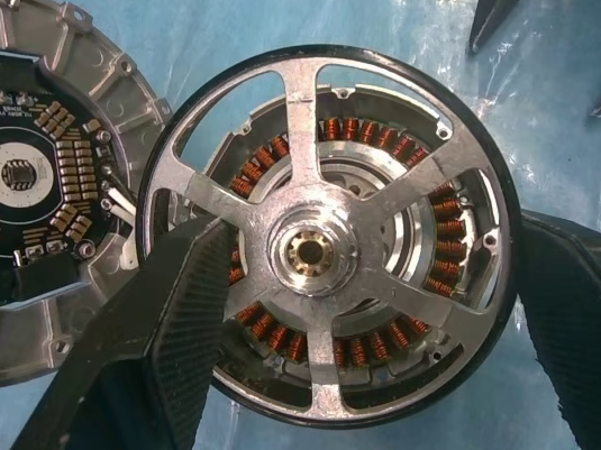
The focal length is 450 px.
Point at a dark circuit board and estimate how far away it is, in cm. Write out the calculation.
Pixel: (19, 186)
Opposite edges: (35, 67), (35, 292)
Size in pixels = 292 − 67 = 225 px
Real size ≈ 5.6 cm
Distance = focal length × real size / size in pixels = 450 × 5.6 / 225 = 11.2 cm
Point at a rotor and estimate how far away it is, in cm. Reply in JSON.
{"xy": [317, 247], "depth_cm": 8.9}
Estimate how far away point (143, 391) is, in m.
0.060
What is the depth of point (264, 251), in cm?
9.3
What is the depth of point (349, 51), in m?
0.088
